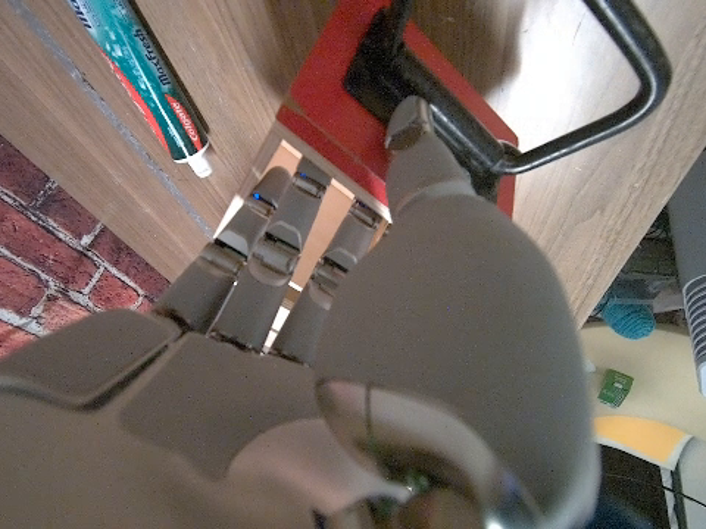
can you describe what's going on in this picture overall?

a grey robotic hand reaches over a wood-look surface, with its fingers by a red object that has a black handle-like part on it. a colgate tube lies nearby, and there's a red brick pattern off to the left. on the right, past the edge of the surface, there's some clutter including a small green item and something blue and textured.

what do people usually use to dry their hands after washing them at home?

a hand towel

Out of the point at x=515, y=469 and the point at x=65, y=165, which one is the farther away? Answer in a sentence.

The point at x=65, y=165 is the more distant one.

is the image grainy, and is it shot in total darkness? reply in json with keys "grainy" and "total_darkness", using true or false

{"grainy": true, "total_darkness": false}

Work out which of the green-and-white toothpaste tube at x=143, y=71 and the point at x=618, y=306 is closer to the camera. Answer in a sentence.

It looks like the green-and-white toothpaste tube at x=143, y=71 is nearer.

